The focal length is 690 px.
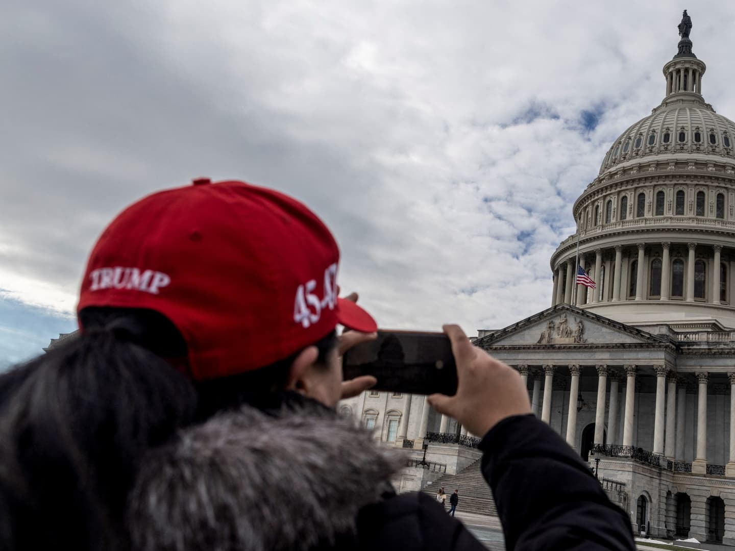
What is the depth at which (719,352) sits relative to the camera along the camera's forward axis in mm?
47179

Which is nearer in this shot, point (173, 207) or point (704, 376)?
point (173, 207)

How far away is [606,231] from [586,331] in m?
18.2

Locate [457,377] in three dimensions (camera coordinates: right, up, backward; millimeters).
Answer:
(289, -328, -2212)

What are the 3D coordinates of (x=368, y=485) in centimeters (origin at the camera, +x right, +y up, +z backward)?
(0, -47, -156)

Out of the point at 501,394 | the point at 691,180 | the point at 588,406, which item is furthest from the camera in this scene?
the point at 691,180

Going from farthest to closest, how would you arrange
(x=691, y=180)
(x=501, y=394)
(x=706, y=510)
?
(x=691, y=180), (x=706, y=510), (x=501, y=394)

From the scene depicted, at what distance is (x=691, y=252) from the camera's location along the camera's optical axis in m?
60.8

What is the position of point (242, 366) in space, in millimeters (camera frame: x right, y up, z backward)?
(-301, -220, -1699)

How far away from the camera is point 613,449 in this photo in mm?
45297

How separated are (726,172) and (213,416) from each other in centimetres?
7302

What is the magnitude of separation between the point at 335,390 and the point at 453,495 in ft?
120

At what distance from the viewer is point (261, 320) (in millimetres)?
1704

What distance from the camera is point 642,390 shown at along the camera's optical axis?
52739 millimetres

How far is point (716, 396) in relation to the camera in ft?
165

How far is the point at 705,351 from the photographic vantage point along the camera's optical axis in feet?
157

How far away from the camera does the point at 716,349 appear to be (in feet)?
155

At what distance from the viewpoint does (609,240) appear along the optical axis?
65390 millimetres

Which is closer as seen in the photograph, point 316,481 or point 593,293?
point 316,481

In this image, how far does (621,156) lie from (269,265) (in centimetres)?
7808

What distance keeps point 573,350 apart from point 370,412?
897 inches

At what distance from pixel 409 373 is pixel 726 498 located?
49469mm
